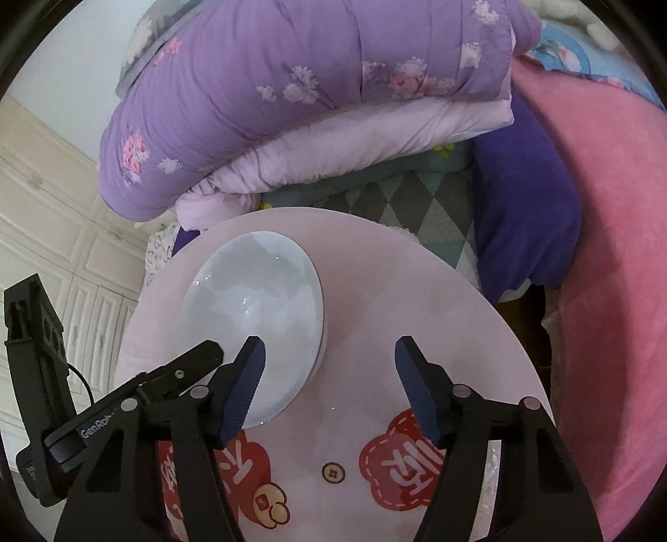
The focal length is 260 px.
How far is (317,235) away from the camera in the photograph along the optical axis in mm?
215

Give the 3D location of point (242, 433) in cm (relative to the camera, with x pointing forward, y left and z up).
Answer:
(17.3, 7.0, -13.2)

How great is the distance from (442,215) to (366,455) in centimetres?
48.3

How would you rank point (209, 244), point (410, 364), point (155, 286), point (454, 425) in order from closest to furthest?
point (454, 425)
point (410, 364)
point (209, 244)
point (155, 286)

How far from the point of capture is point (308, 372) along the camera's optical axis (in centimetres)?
10.4

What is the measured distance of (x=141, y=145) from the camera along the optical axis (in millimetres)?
335

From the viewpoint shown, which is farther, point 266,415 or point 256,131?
point 256,131

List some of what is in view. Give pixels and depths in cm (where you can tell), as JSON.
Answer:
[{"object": "pink blanket", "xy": [605, 250]}, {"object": "table", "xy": [417, 300], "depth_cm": 15.5}]

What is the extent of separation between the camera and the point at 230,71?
234mm

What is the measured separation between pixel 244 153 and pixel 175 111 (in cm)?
19.8

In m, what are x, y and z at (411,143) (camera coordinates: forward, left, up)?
(0.382, -0.144, 0.224)

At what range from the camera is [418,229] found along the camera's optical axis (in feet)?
1.664

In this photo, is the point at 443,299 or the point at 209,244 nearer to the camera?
the point at 443,299

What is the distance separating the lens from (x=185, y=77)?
24.7 cm

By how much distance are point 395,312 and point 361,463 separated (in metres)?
0.101

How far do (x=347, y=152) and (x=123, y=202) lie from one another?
0.541 meters

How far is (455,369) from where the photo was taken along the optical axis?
0.127 metres

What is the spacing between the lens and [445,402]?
2.66 inches
